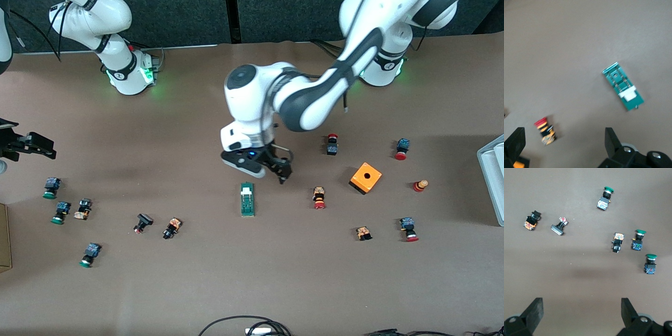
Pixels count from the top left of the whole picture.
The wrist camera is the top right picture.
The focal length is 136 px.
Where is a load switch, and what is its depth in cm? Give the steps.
Pixel: (623, 86)
Edges: (609, 66), (637, 107)
Apparent size = sqrt((637 - 609)^2 + (107 - 66)^2) = 50 px
True size ≈ 12.2 cm
Depth = focal length * true size / apparent size = 136 * 12.2 / 50 = 33.2 cm
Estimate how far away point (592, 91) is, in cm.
38.3
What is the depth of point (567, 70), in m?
0.40
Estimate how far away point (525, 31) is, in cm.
43.5
